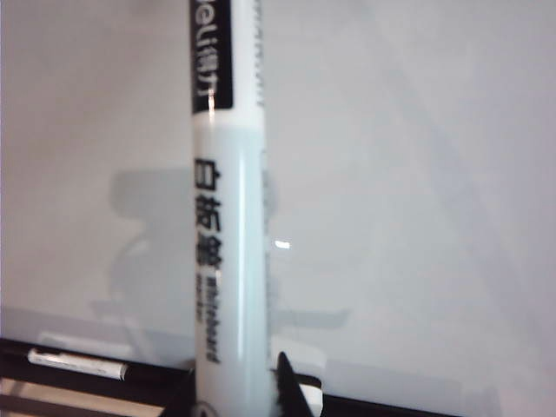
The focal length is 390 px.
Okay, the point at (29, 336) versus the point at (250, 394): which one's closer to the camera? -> The point at (250, 394)
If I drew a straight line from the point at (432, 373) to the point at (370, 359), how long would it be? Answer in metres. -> Around 0.052 m
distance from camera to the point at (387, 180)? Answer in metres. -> Around 0.329 m
